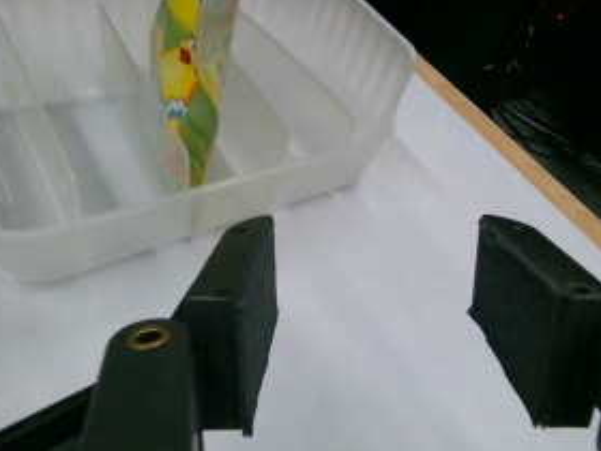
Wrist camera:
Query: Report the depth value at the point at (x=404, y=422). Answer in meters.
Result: approx. 0.226 meters
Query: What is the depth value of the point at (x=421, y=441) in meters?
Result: approx. 0.222 meters
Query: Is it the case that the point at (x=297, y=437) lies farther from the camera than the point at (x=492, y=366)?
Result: no
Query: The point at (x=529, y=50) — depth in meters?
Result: approx. 1.661 meters
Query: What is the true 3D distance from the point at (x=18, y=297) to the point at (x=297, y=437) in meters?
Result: approx. 0.141 meters
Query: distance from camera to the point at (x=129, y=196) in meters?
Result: approx. 0.268 meters
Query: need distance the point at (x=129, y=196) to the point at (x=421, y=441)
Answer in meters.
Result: approx. 0.200 meters
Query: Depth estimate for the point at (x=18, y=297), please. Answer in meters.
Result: approx. 0.220 meters
